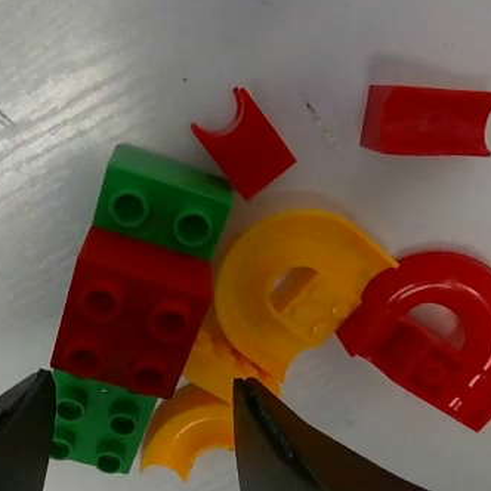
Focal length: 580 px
Operator: Would moving the red lego at <457, 380> leftward in the camera view bring it horizontally closer to the green lego brick at <156, 200>?
Robot: Yes
Operator: Measuring horizontal pixel position from the image's left edge, is the green lego brick at <156, 200> nearer to that edge than the red lego at <457, 380>?
Robot: Yes
